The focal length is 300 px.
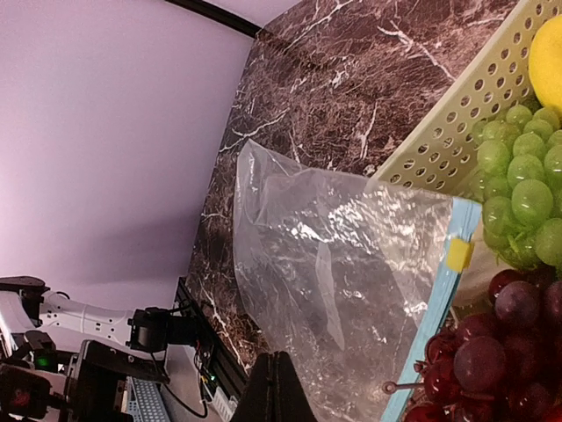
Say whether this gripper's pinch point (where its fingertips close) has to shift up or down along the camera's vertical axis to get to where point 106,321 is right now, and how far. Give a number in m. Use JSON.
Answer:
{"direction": "down", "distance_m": 0.153}

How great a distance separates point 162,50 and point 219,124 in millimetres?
253

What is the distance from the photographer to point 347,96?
0.36m

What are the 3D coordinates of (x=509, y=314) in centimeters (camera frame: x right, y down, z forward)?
(9.1, 4.0, 8.7)

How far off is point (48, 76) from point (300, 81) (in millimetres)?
593

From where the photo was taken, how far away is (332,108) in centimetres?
38.6

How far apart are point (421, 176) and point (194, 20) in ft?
2.48

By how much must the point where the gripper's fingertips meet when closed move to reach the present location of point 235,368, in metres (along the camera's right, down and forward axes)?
(-0.062, 0.208, 0.357)

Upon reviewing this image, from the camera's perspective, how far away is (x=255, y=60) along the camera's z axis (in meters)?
0.67

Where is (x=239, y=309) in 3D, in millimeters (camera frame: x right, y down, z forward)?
(-56, 161, 480)

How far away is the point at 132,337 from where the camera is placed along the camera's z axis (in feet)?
1.61

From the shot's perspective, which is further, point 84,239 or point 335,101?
point 84,239

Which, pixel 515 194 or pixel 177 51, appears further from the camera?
pixel 177 51

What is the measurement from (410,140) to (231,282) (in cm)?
41.9

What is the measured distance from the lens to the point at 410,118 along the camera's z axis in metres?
0.28

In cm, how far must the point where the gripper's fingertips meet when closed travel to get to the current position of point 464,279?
11.4

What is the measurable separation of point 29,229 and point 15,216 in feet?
0.16

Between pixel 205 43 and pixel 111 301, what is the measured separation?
72.9 centimetres

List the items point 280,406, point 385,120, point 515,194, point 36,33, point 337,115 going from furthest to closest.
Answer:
point 36,33, point 337,115, point 385,120, point 515,194, point 280,406

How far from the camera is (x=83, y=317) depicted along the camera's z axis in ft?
1.52

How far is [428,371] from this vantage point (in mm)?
104

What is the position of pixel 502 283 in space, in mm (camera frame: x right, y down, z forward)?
(103, 32, 105)

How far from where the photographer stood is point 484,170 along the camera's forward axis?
0.403ft

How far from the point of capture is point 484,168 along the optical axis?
122mm

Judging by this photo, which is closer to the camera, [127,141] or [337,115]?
[337,115]

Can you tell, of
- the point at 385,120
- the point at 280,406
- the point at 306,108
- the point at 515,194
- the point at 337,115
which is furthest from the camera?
the point at 306,108

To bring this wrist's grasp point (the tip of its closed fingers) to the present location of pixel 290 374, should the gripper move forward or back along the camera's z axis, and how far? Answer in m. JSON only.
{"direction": "back", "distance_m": 0.017}
